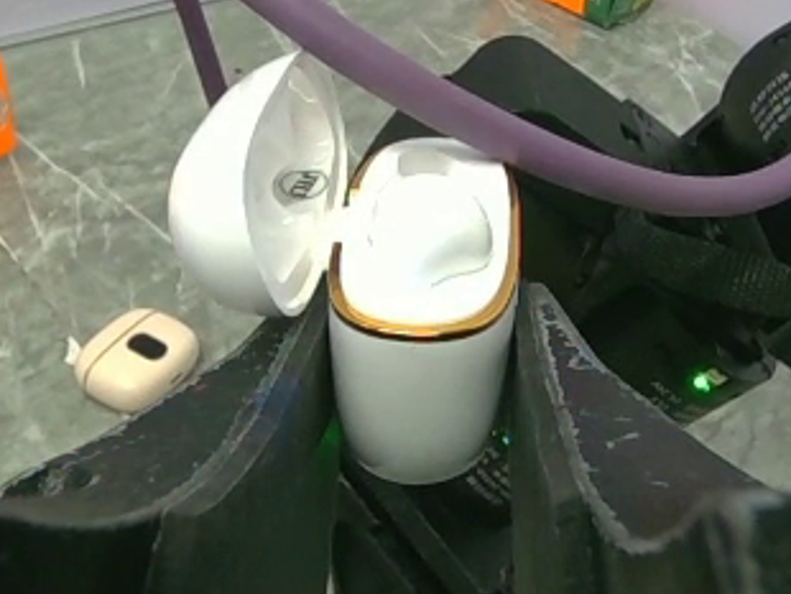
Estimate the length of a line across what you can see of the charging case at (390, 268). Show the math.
Real span ≈ 5.1 cm
Edges: (230, 89), (501, 391)
Apparent span = √((501 − 230)² + (391 − 89)²) = 406 px
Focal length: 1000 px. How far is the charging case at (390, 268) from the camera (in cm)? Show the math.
Distance from the camera = focal length × real span / apparent span = 1000 × 5.1 / 406 = 12.6 cm
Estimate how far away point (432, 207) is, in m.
0.120
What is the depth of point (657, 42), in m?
0.843
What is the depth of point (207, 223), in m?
0.114
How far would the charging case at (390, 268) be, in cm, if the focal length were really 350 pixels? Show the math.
Distance from the camera = focal length × real span / apparent span = 350 × 5.1 / 406 = 4.4 cm
